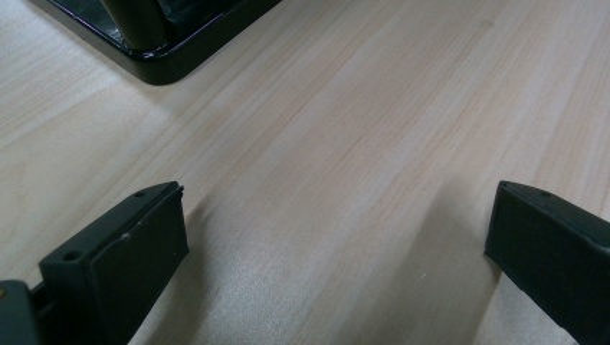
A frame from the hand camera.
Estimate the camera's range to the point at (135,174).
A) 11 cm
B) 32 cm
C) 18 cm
A
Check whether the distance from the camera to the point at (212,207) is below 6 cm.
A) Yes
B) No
B
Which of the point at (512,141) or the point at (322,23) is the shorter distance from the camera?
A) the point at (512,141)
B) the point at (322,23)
A
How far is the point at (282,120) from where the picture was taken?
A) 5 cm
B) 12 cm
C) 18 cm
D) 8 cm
B
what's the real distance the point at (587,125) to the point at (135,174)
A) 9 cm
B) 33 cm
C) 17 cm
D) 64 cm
C
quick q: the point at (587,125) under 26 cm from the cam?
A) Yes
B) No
A
